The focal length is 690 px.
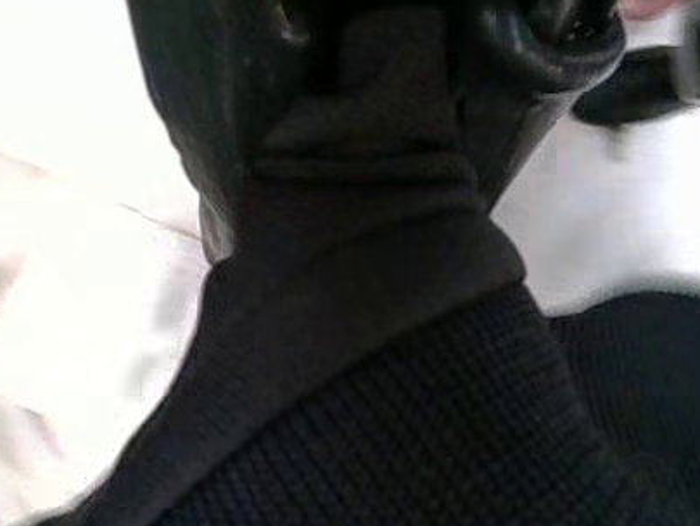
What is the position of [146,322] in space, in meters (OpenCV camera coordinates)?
(-0.247, 0.072, 0.823)

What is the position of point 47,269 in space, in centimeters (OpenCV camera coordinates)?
(-37.0, 0.7, 82.8)

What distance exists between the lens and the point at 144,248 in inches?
31.93

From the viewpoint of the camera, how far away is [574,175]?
28.68 inches

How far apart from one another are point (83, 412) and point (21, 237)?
0.755 feet

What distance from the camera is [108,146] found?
80.0 cm

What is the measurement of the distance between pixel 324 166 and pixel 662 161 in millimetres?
731

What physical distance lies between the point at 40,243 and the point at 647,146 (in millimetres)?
684

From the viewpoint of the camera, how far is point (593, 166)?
72.3 cm

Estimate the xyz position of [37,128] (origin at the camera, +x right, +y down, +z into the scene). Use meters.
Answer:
(-0.368, -0.157, 0.807)

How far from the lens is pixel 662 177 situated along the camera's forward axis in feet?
2.351

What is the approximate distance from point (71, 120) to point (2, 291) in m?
0.232

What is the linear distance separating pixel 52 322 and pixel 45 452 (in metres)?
0.177

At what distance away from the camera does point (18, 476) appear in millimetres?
874

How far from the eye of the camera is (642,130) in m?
0.712

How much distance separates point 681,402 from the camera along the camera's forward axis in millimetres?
86

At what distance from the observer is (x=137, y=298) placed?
2.690 ft
